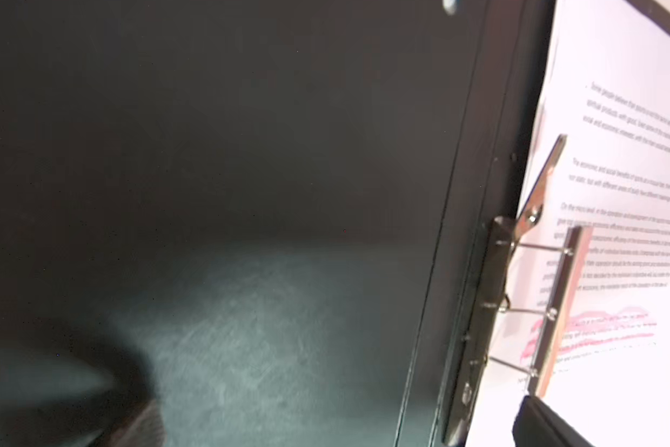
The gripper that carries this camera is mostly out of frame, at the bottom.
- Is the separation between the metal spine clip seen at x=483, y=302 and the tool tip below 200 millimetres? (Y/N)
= Y
